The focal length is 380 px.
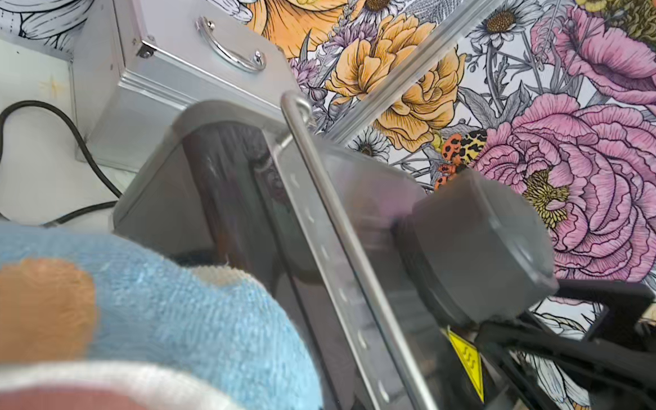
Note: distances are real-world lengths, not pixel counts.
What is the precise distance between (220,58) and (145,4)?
0.296ft

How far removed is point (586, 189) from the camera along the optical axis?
0.68 m

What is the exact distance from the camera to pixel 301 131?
0.14 m

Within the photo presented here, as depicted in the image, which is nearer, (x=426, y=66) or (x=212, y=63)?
(x=212, y=63)

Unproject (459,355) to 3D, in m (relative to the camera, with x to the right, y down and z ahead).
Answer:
(0.062, 0.068, 0.187)

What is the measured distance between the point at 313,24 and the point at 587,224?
564mm

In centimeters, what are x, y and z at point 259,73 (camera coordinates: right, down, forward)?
(-9.0, -15.6, 48.1)

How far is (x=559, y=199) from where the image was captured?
700 millimetres

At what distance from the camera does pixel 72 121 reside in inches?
16.41

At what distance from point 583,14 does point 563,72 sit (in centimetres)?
9.4

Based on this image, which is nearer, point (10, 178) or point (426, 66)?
point (10, 178)

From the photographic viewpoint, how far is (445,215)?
0.655 feet

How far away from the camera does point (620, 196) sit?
2.143 ft

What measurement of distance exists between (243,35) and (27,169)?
0.982 ft

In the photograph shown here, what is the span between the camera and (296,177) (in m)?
0.16

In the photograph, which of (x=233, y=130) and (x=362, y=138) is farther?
(x=362, y=138)

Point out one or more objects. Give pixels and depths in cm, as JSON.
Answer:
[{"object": "steel rail", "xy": [368, 270], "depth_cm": 11.9}]

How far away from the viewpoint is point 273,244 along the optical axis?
5.20 inches
